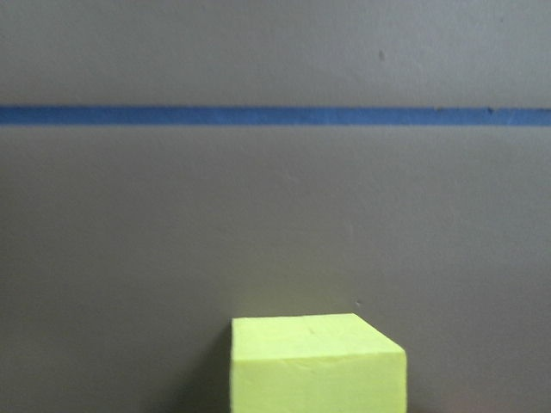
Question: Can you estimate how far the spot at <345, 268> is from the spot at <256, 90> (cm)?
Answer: 10.1 centimetres

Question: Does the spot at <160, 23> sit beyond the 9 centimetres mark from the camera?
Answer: yes

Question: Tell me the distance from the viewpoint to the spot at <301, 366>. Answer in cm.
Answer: 13.9 centimetres

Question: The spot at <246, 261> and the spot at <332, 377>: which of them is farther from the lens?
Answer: the spot at <246, 261>

